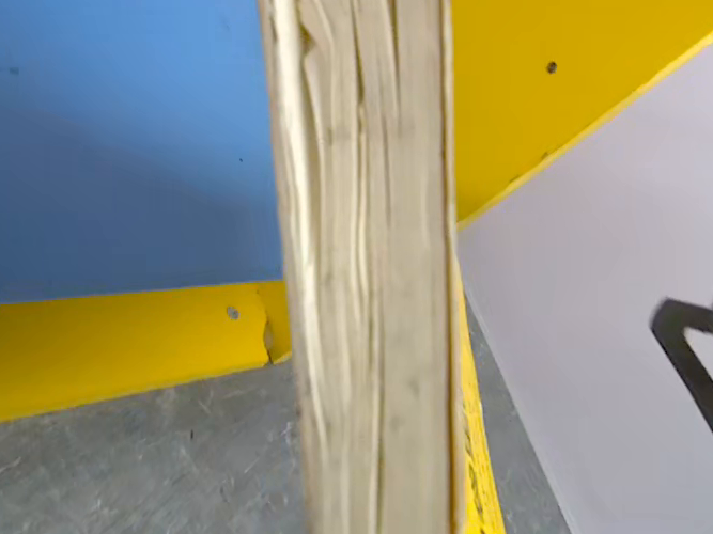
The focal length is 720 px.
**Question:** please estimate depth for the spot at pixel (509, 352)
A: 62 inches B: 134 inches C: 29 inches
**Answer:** C

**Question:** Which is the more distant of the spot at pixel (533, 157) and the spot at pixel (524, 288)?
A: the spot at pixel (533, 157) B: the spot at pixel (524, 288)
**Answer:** B

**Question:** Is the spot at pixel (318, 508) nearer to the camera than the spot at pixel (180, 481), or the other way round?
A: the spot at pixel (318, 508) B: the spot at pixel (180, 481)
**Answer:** A

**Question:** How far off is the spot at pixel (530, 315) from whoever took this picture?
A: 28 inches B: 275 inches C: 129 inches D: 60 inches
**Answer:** A

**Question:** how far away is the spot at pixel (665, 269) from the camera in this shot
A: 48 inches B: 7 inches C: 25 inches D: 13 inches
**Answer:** C

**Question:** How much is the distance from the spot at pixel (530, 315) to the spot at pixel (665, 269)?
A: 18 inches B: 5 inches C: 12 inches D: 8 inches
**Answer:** B

